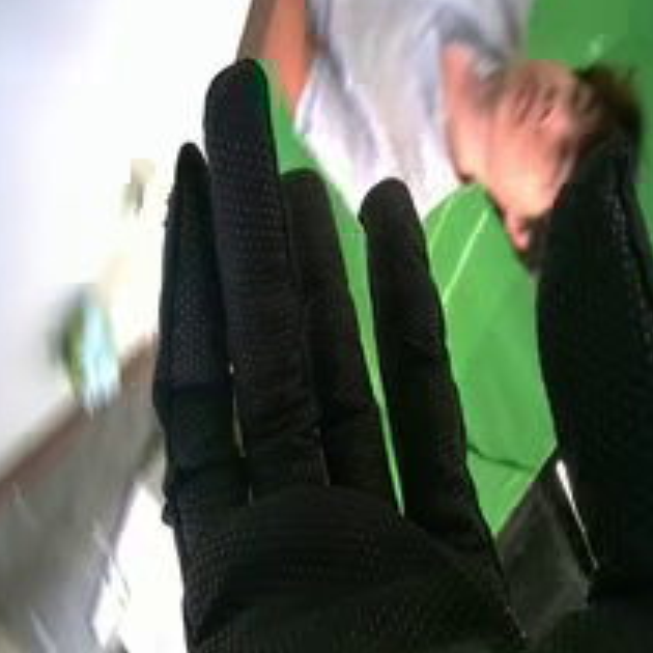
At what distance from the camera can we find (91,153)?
0.218 metres

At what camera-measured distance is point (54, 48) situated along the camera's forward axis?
173mm

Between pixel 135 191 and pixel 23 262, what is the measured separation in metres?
0.082

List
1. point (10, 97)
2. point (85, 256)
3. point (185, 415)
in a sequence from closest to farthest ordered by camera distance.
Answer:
point (185, 415) < point (10, 97) < point (85, 256)

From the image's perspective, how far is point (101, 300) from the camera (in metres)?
0.279

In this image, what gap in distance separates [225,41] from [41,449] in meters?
0.240

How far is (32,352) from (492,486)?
1.431m

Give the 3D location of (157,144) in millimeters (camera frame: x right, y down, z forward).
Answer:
(-132, -80, 275)

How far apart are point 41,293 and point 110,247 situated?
0.169ft

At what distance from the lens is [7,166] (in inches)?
6.86

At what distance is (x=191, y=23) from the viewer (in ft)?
0.851

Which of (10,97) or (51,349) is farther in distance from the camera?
(51,349)

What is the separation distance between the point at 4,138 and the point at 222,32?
175mm

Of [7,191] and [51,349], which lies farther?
[51,349]

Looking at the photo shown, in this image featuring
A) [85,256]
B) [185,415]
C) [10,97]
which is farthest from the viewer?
[85,256]

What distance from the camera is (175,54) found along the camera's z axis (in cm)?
25.7

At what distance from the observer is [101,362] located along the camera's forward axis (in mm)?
247

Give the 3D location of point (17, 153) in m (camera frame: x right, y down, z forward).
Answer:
(-0.154, -0.048, 0.176)

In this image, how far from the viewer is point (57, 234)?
21.7 cm

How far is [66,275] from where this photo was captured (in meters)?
0.236

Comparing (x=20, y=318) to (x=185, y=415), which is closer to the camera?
(x=185, y=415)

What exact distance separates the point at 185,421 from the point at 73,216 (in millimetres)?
193

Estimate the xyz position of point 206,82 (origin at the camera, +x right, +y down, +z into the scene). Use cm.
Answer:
(-10.5, -12.0, 30.9)
